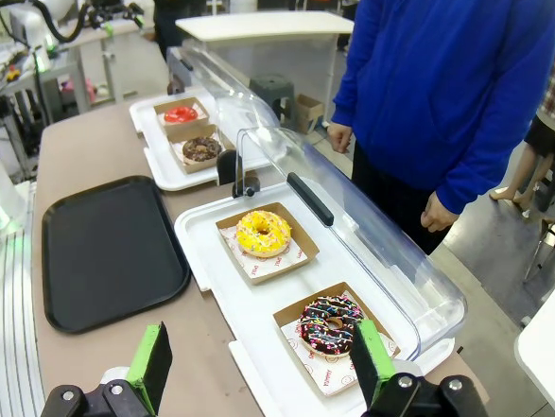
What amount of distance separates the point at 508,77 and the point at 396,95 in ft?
0.719

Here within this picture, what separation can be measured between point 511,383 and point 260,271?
137.2 centimetres

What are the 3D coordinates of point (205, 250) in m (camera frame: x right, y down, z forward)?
(-0.125, 0.072, 0.582)

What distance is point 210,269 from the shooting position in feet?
1.816

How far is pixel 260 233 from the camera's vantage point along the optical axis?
58.8cm

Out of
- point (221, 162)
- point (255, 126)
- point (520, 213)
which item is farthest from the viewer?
point (520, 213)

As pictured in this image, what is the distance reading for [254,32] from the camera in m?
1.662

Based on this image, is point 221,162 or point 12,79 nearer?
point 221,162

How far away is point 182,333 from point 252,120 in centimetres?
39.9

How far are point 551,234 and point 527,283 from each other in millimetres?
558

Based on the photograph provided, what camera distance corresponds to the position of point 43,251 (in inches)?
21.87

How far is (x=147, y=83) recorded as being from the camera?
2723mm

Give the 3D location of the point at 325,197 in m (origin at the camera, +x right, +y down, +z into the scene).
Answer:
(0.067, -0.016, 0.472)

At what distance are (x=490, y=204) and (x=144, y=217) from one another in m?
2.220

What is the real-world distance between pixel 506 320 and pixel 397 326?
133.7 cm

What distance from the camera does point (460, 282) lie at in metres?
1.546

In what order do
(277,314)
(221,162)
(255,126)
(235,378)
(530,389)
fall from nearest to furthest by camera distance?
(235,378) → (277,314) → (255,126) → (221,162) → (530,389)

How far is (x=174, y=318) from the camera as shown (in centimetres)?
48.8

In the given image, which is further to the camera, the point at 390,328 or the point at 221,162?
the point at 221,162

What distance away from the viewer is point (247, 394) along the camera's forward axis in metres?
0.408

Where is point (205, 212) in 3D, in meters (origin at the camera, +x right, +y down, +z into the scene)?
(-0.134, 0.007, 0.630)

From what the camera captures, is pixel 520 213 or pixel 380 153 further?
pixel 520 213

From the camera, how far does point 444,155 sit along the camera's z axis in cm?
60.5
